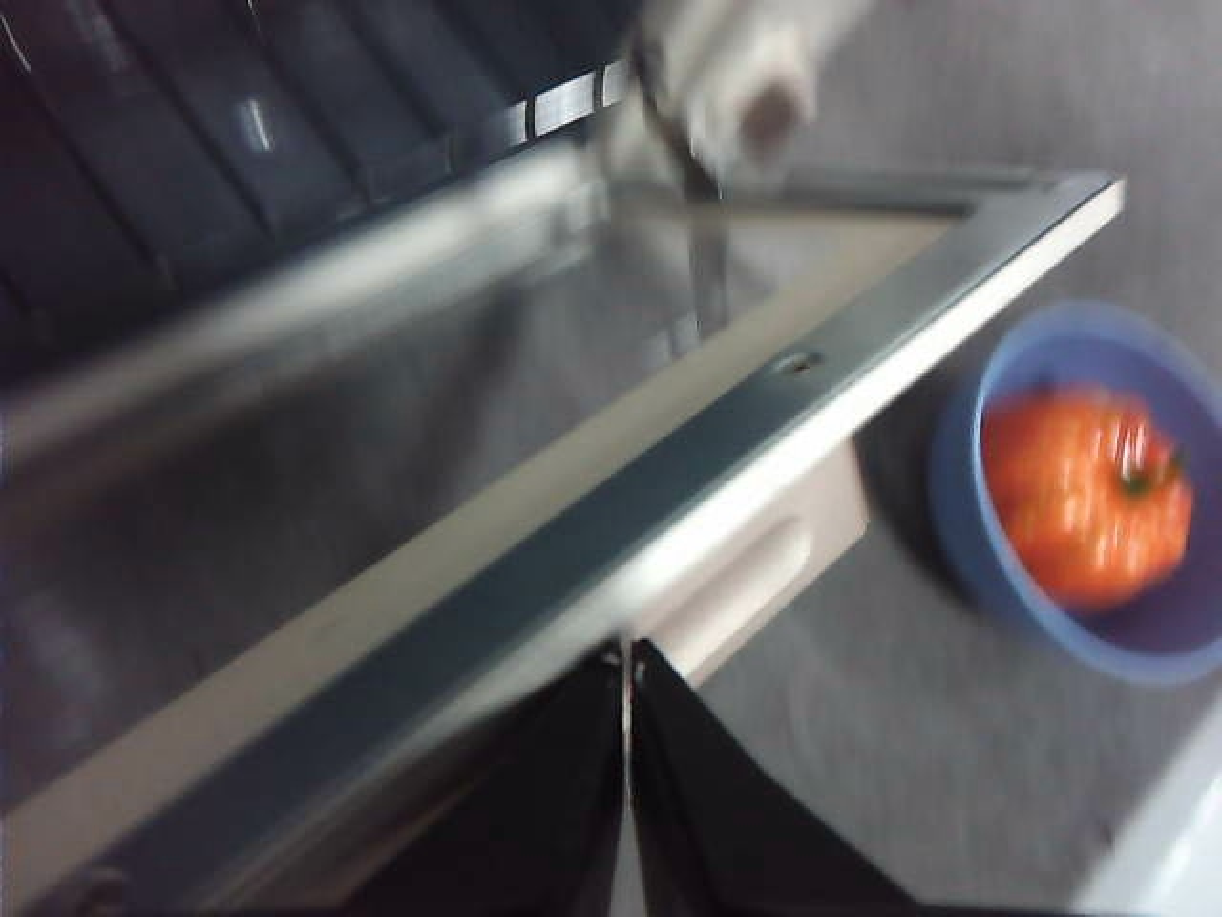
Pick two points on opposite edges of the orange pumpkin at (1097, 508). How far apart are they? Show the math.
Actual size ≈ 7.8 cm
Opposite edges: (1051, 393), (1132, 595)
Size in pixels = √((1132 - 1051)² + (595 - 393)²) = 218 px
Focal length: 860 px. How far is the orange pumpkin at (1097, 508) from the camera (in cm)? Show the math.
Depth = focal length · actual size / size in pixels = 860 · 7.8 / 218 = 30.8 cm
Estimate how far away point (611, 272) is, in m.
0.306
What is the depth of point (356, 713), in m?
0.099
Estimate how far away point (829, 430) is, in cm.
12.6
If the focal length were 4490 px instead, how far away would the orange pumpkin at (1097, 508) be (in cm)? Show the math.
Depth = focal length · actual size / size in pixels = 4490 · 7.8 / 218 = 160.7 cm
